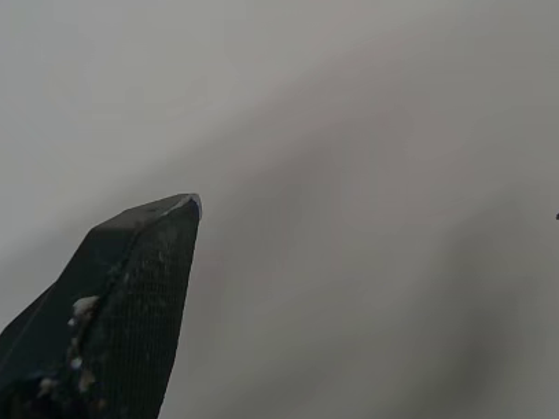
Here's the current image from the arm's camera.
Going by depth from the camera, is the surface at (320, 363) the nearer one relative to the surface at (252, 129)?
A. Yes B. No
A
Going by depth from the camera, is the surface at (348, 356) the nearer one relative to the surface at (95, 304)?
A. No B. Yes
A
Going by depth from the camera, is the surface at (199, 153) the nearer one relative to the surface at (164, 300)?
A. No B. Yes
A
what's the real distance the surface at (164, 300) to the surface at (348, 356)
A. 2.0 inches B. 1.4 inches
A
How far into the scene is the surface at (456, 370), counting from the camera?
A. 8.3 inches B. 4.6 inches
B
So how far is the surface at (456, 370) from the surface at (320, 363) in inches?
1.2 inches
